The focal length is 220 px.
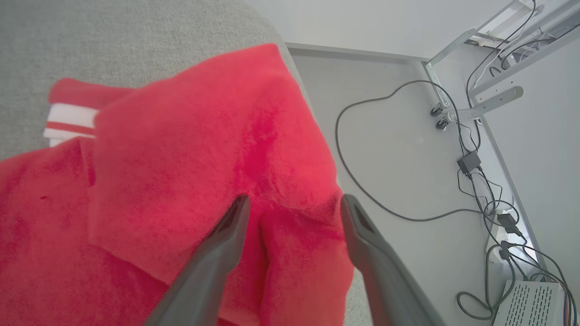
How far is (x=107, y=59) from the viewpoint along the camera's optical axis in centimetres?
18.3

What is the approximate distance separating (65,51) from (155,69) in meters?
0.067

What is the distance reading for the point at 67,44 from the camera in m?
0.174

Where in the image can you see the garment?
(181, 149)

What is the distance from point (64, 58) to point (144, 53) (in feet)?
0.191

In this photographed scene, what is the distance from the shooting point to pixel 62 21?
0.181 meters

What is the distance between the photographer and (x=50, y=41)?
0.170 meters

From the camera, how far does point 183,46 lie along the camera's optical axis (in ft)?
0.676

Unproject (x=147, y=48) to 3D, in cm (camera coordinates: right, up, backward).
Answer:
(-13.3, 10.7, -20.4)

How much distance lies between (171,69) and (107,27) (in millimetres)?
69

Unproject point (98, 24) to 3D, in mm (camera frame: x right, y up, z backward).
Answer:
(-173, 125, -193)

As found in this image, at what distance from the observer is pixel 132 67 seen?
0.190 meters

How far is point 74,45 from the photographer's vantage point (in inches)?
6.94

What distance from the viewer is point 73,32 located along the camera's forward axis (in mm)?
180
